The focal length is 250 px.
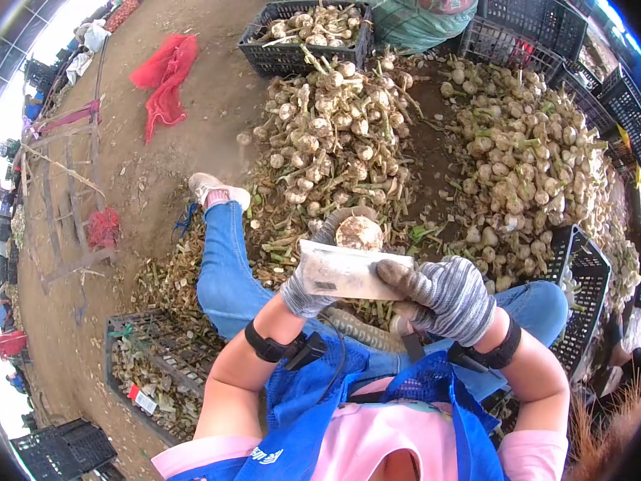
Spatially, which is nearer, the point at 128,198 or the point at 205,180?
the point at 205,180

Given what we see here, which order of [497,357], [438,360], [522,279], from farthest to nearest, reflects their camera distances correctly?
[522,279], [438,360], [497,357]

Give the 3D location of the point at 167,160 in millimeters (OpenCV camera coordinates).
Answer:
(-679, -353, 893)

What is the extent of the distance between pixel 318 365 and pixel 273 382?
10.1 centimetres

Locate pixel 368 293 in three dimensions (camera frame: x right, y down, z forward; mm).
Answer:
(46, 51, 231)

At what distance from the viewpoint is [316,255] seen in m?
0.224

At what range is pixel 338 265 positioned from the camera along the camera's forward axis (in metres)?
0.229

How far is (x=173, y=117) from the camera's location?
0.897 meters

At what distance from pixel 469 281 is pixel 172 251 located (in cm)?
94.8

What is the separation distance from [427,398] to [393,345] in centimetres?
20.5

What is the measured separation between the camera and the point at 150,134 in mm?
908

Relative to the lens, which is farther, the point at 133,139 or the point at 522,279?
the point at 133,139

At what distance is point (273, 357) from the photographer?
28.3cm

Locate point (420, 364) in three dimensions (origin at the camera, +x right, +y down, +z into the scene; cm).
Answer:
(17.4, 21.4, 36.0)

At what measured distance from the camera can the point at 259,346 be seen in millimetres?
278

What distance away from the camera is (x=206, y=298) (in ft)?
1.504

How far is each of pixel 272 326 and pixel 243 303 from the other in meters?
0.213

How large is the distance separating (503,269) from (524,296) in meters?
0.327

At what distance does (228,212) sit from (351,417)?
601 millimetres

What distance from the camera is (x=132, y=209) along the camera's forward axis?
90.1 cm

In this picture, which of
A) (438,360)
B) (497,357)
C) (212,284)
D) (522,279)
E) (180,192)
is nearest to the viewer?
(497,357)

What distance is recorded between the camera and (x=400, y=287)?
0.230 m

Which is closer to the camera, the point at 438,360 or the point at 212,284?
the point at 438,360
